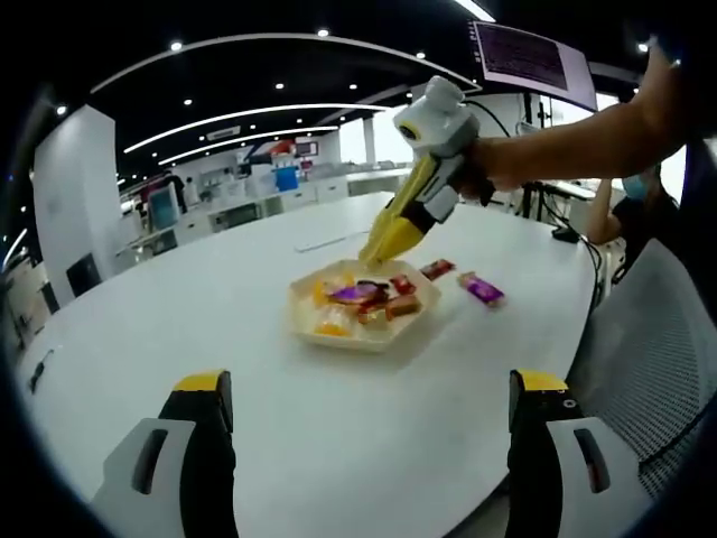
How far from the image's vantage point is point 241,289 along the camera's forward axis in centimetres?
42.7

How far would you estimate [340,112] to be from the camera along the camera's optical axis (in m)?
5.33

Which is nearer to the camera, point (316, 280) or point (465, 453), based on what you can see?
point (465, 453)

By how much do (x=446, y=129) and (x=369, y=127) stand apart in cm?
635.8

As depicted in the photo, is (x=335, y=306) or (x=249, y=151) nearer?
(x=335, y=306)

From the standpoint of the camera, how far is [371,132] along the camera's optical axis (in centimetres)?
544.7

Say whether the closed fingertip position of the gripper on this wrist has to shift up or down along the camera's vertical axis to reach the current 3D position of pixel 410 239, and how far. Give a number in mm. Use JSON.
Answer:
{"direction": "up", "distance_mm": 82}

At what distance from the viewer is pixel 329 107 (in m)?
4.68

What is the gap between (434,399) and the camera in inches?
7.73

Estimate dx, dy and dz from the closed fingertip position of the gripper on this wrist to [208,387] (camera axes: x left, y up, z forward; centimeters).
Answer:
(6.0, 0.5, -5.5)

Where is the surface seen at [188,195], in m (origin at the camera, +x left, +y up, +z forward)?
(4.457, 1.894, 4.396)

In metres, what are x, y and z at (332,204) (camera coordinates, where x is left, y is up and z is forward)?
(0.183, 0.339, 1.150)

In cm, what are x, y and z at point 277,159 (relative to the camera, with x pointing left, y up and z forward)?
(225.2, 276.9, 507.1)

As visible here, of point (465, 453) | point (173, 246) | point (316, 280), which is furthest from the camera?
point (173, 246)

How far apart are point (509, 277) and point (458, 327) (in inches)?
7.17

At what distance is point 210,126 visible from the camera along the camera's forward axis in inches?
153.34

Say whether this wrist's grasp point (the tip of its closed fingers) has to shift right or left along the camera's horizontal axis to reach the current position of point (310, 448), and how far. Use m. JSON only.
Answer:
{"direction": "left", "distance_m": 0.047}

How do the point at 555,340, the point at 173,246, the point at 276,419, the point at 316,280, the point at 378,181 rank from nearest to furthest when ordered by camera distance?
the point at 276,419 → the point at 555,340 → the point at 316,280 → the point at 173,246 → the point at 378,181

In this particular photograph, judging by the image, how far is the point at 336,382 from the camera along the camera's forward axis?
0.744ft

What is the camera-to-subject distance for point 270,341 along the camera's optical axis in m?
0.29

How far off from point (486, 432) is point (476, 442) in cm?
1.4

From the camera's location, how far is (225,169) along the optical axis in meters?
5.39

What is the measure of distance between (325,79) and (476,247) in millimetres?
4739

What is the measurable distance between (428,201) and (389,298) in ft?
0.58

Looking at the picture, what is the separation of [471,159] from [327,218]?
727 mm

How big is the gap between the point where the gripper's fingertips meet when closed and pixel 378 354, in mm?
143

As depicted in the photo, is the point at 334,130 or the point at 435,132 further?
the point at 334,130
